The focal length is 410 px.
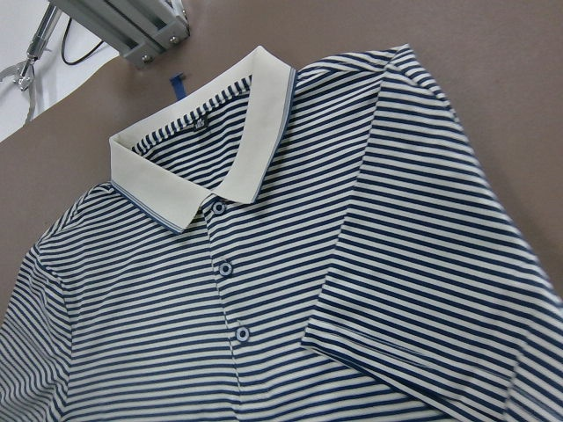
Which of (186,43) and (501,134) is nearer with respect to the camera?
(501,134)

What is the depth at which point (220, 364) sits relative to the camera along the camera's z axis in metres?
0.305

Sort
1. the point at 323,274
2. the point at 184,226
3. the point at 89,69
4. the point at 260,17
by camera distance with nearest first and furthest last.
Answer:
the point at 323,274 < the point at 184,226 < the point at 260,17 < the point at 89,69

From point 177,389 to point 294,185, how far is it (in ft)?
0.599

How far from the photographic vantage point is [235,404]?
295 millimetres

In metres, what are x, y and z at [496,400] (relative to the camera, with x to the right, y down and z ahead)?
(0.121, 0.108, 0.228)

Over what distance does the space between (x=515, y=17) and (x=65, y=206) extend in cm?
41.4

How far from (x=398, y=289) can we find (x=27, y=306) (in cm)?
35.2

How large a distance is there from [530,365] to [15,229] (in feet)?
1.537

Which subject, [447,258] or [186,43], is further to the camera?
[186,43]

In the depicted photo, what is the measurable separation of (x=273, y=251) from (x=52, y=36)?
56.2cm

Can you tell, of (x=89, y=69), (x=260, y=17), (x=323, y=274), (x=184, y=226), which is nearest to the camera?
(x=323, y=274)

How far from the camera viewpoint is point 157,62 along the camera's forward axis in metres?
0.384

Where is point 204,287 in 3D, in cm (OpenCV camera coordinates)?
(-6.2, 6.1, 32.1)

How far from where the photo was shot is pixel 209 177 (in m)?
0.340

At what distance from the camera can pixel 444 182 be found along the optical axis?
25.9cm

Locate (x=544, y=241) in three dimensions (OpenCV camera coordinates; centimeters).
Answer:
(15.7, 1.9, 24.2)

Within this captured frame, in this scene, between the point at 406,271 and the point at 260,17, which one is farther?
the point at 260,17

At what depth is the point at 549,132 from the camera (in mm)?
251

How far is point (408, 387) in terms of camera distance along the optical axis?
25.2 cm

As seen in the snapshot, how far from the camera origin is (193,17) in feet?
1.226

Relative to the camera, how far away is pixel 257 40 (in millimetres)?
349

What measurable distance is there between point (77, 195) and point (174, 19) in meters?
0.191
